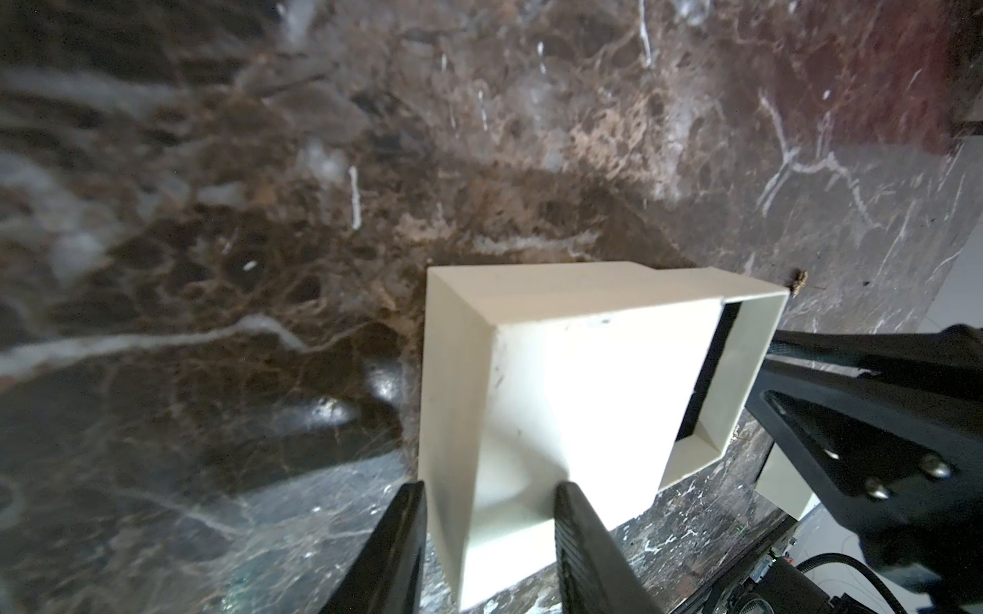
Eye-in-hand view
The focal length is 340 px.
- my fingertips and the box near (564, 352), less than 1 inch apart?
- no
